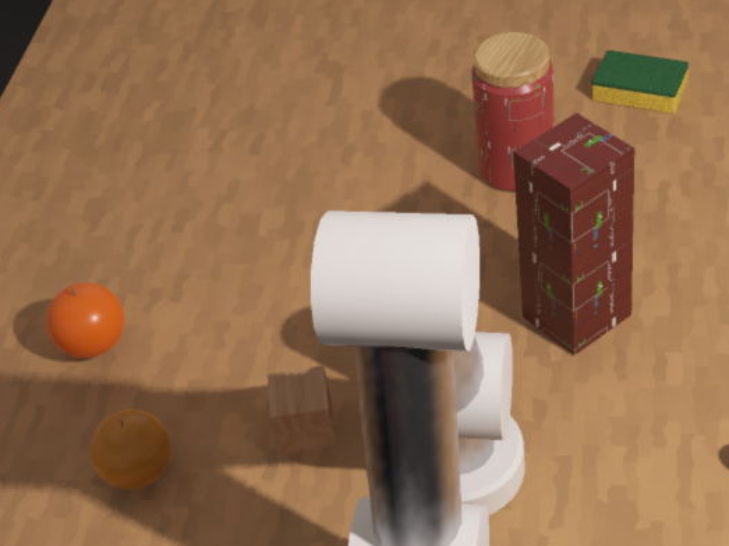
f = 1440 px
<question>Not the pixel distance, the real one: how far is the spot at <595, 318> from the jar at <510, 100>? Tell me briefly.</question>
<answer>Approximately 0.23 m.</answer>
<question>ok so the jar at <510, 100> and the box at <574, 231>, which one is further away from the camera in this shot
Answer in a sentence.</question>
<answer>That would be the jar.</answer>
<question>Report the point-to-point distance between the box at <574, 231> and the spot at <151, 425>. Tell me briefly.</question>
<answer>Straight line: 0.38 m.</answer>
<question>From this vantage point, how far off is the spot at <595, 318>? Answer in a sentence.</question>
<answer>I'd say 1.24 m.</answer>
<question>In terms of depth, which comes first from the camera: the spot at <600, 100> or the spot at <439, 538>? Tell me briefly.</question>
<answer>The spot at <439, 538>, by the look of it.</answer>
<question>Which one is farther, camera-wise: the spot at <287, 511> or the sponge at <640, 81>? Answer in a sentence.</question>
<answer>The farther one is the sponge at <640, 81>.</answer>
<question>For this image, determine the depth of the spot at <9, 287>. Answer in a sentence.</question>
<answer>I'd estimate 1.40 m.</answer>
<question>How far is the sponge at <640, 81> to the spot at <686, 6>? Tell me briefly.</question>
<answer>Roughly 0.18 m.</answer>
